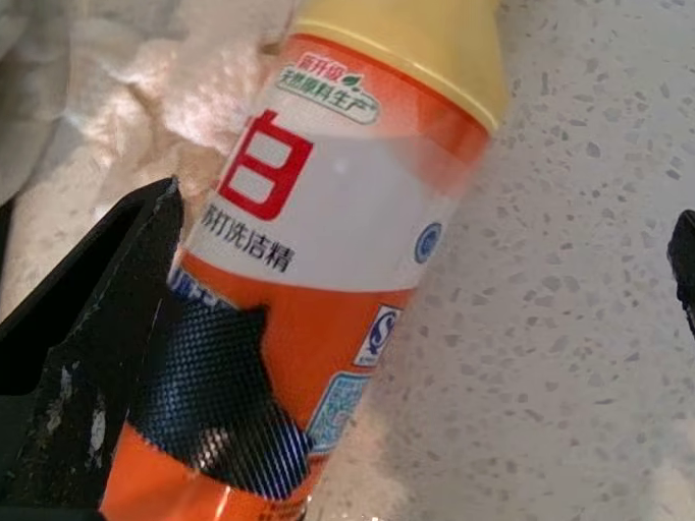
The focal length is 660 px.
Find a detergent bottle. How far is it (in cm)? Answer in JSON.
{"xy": [331, 223], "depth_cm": 13.8}
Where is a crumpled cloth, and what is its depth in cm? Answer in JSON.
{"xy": [148, 90], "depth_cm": 19.2}
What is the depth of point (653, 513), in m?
0.188
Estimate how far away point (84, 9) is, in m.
0.199
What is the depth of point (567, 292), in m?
0.191
